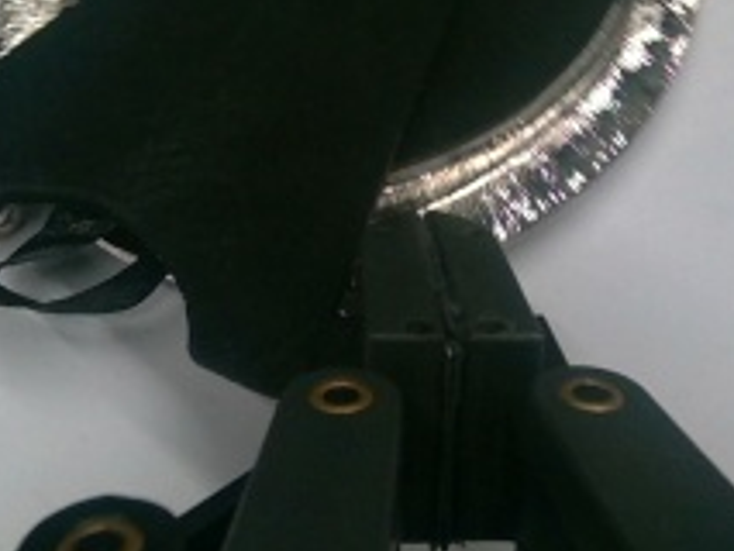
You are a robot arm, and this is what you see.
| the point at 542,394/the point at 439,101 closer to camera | point at 542,394 |
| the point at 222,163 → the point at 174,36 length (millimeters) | 32 |
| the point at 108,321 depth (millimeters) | 109 |
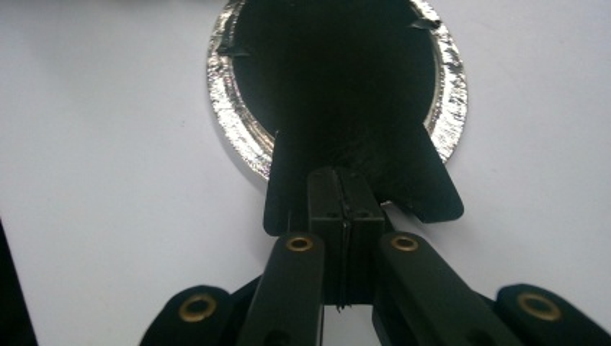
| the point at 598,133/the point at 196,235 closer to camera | point at 196,235 |
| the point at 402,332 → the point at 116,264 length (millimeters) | 104 |
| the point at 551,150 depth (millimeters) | 138 |
